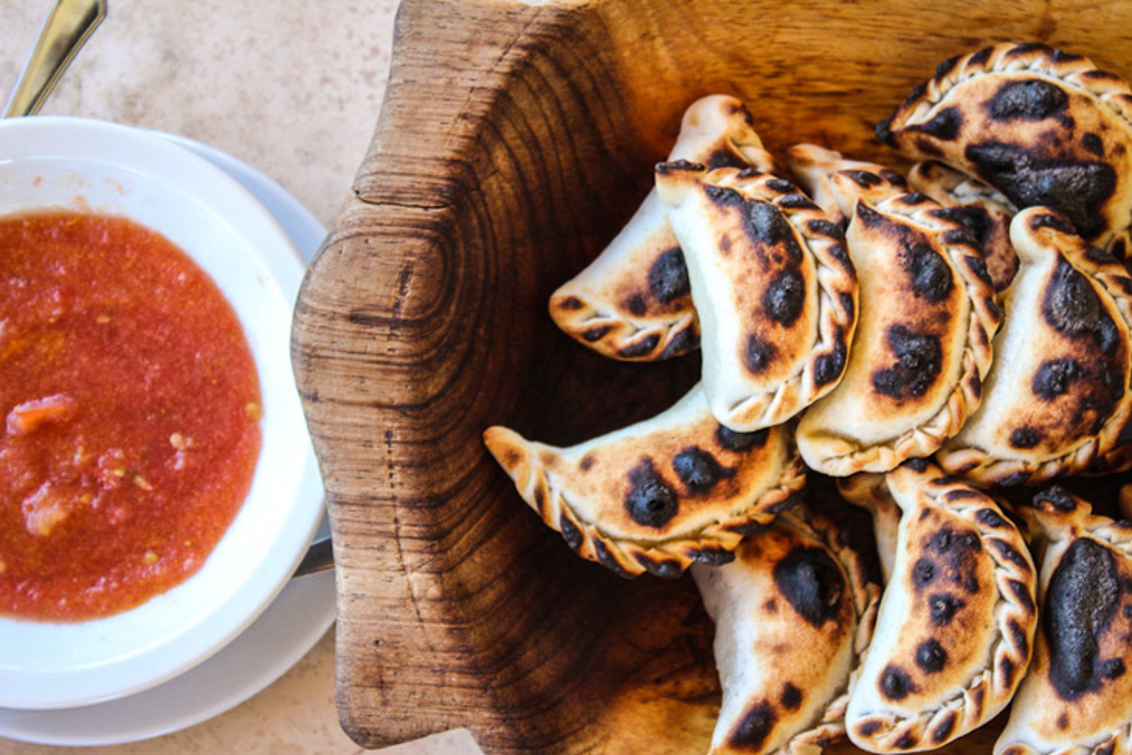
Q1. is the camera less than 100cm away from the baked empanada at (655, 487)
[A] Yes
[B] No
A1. A

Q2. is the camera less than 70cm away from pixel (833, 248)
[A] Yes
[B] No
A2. A

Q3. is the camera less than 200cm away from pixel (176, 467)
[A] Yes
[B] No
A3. A

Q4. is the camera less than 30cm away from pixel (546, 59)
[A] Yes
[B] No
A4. B

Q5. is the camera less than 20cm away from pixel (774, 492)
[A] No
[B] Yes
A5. A

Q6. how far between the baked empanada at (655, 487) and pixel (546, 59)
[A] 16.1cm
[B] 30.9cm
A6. A

